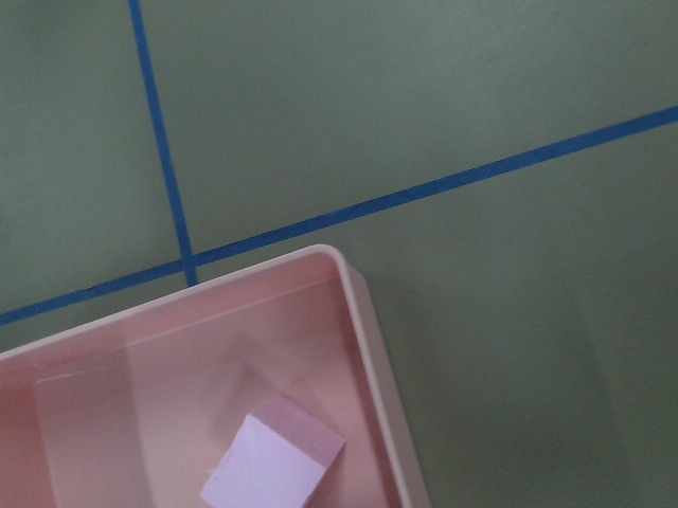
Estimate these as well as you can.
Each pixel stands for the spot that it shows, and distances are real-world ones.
From the point at 485,461 to the point at 499,255 it is 143 mm.
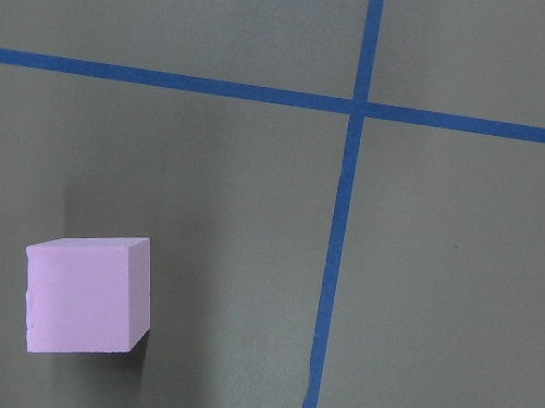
From the point at 91,292 to the point at 159,242 it is 75 mm.
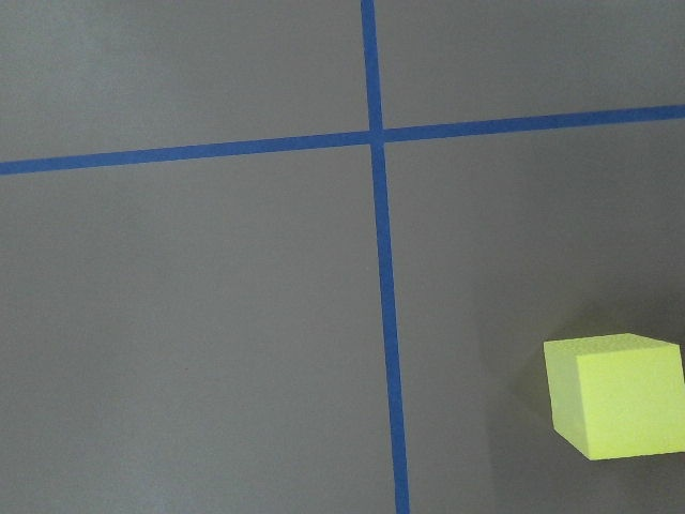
From the point at 522,184 to the point at 3,348 it is 412 mm.
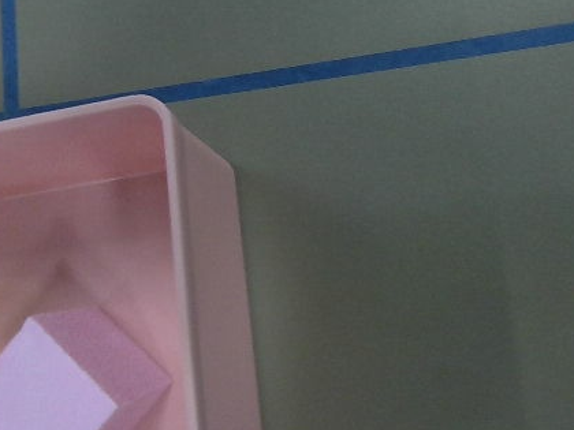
From the point at 32,58 to the point at 397,354 it is 276 mm.
